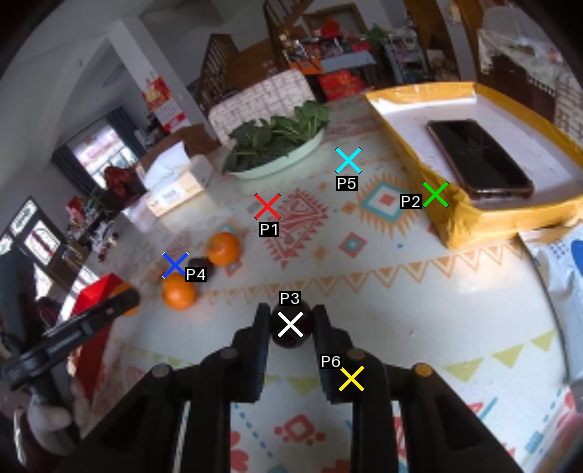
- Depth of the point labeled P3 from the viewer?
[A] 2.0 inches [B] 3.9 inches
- B
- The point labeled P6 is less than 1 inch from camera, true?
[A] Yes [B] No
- B
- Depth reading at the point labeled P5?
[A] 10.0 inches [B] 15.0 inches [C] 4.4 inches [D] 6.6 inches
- A
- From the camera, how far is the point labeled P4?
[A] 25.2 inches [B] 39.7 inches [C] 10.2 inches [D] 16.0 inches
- C
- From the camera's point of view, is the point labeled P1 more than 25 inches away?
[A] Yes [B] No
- B
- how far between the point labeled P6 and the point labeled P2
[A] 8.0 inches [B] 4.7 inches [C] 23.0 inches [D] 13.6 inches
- B
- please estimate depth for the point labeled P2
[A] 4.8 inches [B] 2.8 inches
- A
